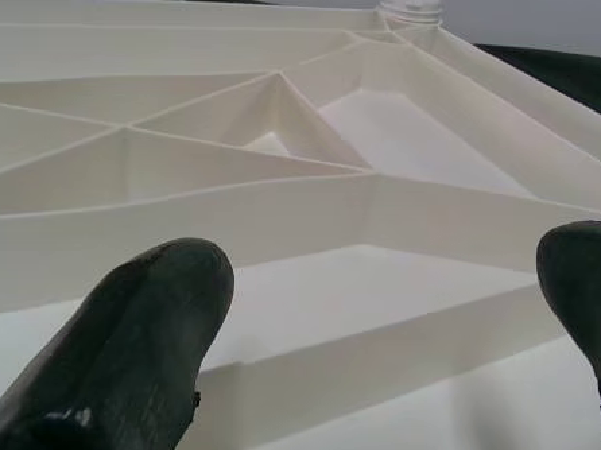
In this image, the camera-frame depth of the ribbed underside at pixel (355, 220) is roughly 19 centimeters.
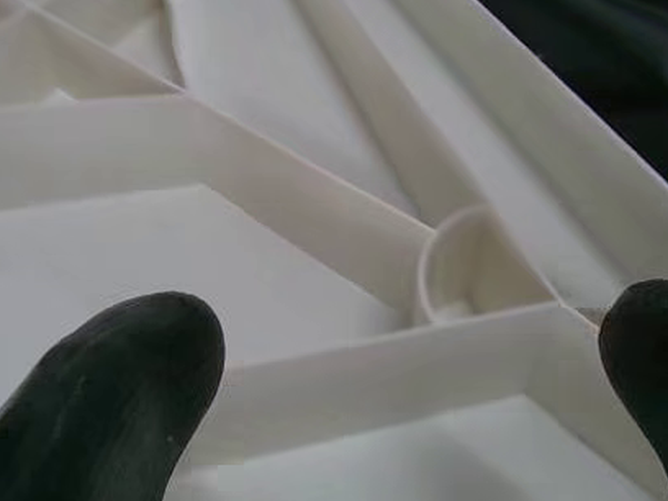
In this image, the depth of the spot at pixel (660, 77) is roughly 26 centimeters.
